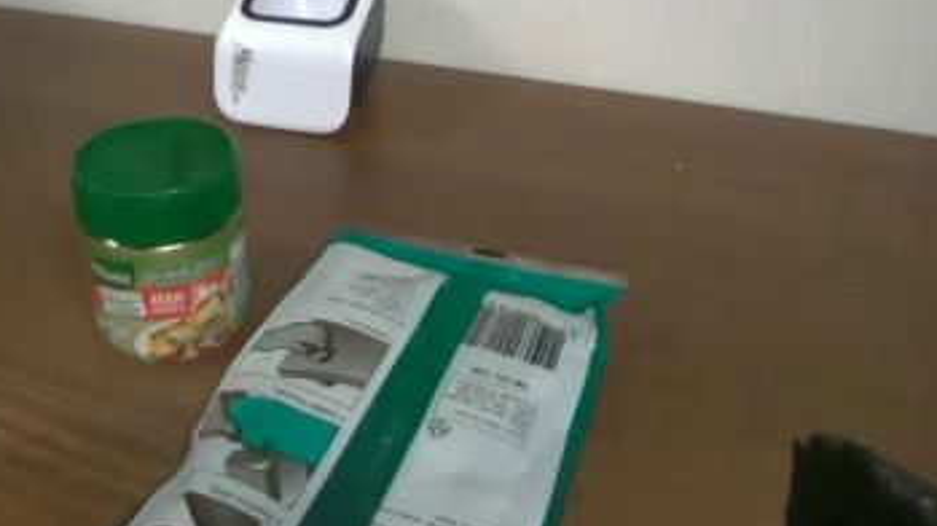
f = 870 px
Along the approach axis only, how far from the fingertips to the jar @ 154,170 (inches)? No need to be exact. 9 in.
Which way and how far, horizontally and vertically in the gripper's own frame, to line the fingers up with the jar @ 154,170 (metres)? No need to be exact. Left by 0.07 m / down by 0.07 m.
